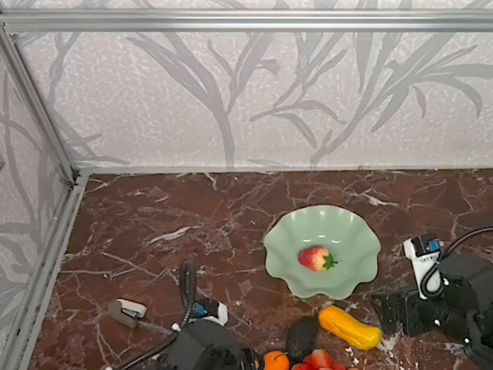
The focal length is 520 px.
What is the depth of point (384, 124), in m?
1.192
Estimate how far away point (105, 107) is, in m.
1.133
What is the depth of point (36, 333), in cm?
97.9
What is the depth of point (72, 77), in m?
1.073
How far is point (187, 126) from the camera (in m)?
1.186
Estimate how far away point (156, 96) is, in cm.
111.5
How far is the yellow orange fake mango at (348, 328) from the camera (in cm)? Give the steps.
True span ≈ 11.9 cm
Endpoints: (318, 314), (378, 342)
Apparent span = √((378 − 318)² + (342 − 314)²) = 66 px
Distance from the camera = focal length × true span / apparent span = 520 × 11.9 / 66 = 93.8 cm
